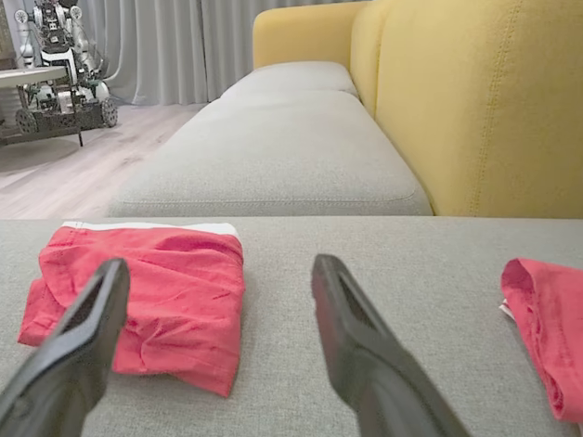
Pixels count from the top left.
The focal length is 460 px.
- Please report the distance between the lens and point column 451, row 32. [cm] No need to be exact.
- 78 cm.
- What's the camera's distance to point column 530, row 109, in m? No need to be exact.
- 0.64 m.
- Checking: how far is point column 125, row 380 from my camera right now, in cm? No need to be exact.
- 30 cm.
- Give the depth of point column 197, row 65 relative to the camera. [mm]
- 3907 mm.
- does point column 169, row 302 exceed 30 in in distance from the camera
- No.
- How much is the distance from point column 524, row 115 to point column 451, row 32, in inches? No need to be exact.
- 9 in.
